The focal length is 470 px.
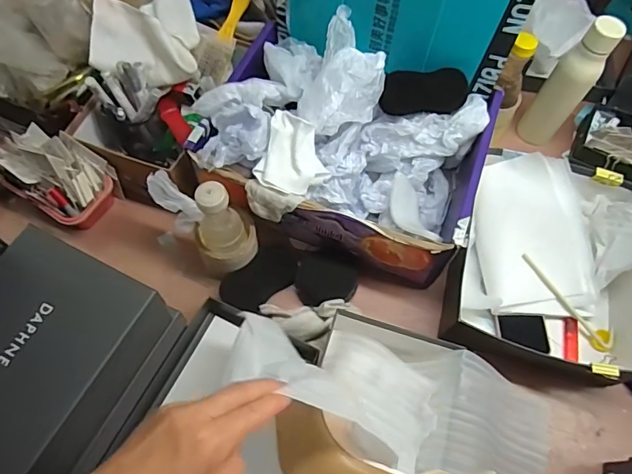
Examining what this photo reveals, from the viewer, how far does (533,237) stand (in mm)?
707

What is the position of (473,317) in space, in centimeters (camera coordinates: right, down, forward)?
(23.8, 12.2, 70.1)

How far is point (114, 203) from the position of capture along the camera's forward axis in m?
0.784

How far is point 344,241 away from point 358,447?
0.343 metres

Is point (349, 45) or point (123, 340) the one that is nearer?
point (123, 340)

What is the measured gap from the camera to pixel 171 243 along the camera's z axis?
2.491 feet

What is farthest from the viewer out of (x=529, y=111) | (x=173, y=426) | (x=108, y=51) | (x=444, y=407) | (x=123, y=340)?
(x=529, y=111)

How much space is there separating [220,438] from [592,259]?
61.9 cm

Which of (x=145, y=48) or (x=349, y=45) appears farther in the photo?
(x=145, y=48)

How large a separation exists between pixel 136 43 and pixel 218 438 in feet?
2.217

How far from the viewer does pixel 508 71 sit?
76.1 cm

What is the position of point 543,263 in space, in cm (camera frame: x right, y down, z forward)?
(34.6, 4.0, 70.6)

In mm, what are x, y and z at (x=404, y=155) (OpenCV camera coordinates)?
(134, -124, 713)

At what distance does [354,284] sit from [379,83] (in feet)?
0.965

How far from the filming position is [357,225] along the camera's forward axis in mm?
638

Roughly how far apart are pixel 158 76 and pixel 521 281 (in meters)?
0.668

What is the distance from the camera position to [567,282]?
699 mm

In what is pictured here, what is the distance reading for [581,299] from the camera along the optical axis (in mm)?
695

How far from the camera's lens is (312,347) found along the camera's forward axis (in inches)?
26.50

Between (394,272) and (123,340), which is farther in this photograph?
(394,272)

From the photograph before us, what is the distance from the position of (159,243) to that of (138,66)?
27.4cm

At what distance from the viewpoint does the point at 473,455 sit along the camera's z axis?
55.6 centimetres

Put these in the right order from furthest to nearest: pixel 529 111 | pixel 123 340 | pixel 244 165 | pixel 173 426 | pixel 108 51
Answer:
pixel 529 111 → pixel 108 51 → pixel 244 165 → pixel 123 340 → pixel 173 426
